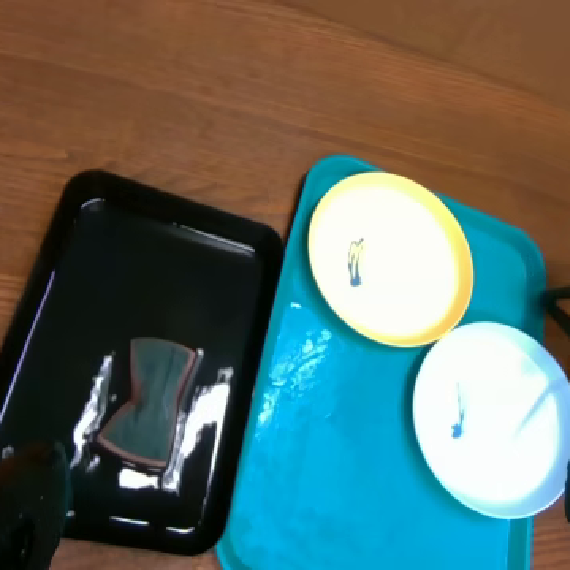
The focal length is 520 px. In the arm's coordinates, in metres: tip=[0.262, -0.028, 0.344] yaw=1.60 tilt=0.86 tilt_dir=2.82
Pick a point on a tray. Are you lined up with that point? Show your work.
Tray: pixel (125, 369)
Going straight down, the gripper lands at: (151, 462)
Error right in the image: about -0.028 m
Error up in the image: about 0.071 m
Image right, in the arm's axes = (cos(yaw), sin(yaw)) = (cos(1.60), sin(1.60)) = (-0.029, 1.000)
Image up, in the arm's axes = (-sin(yaw), cos(yaw)) = (-1.000, -0.029)
Move = error right * image right + error up * image up = -0.028 * (-0.029, 1.000) + 0.071 * (-1.000, -0.029) = (-0.070, -0.030) m
New position = tip + move = (0.262, -0.028) + (-0.070, -0.030) = (0.192, -0.058) m
Length of the move = sqrt((-0.070)^2 + (-0.030)^2) = 0.076 m
Lined up (within 0.02 m)? 0.076 >= 0.02, so no
